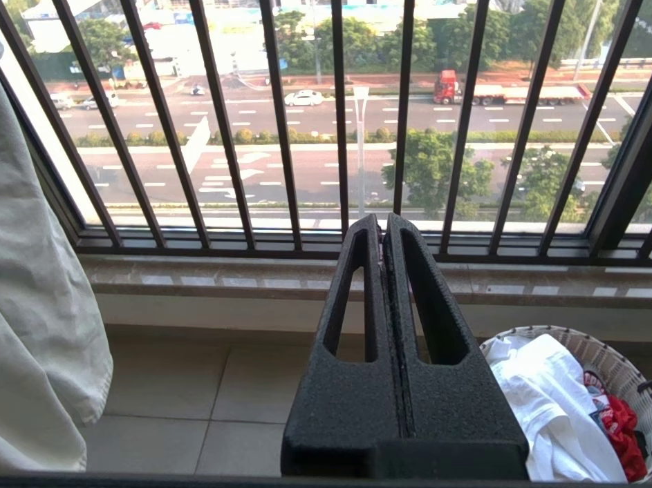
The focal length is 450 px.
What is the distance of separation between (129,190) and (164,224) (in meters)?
0.140

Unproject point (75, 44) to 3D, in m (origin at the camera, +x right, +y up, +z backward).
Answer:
(-0.514, 0.410, -0.940)

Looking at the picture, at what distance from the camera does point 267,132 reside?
106.1 cm

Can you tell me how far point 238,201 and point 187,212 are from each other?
0.636 feet

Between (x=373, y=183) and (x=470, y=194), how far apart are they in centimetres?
24.2

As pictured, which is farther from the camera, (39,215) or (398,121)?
(398,121)

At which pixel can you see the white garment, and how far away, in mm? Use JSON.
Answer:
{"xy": [549, 402], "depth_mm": 826}

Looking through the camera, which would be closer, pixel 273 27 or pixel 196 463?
pixel 273 27

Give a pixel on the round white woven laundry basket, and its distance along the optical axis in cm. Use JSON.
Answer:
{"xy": [618, 357], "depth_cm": 93.4}

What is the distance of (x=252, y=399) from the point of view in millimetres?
1315

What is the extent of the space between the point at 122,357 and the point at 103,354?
1.971ft

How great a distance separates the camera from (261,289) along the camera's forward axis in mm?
1248

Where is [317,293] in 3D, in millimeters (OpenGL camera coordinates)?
(-21, -132, -1217)

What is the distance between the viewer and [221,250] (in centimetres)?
128.1

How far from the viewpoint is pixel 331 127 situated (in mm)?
1022

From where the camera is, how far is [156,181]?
1225 mm

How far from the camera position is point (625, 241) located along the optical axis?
1.174 m

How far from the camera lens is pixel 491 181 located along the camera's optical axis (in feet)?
3.510
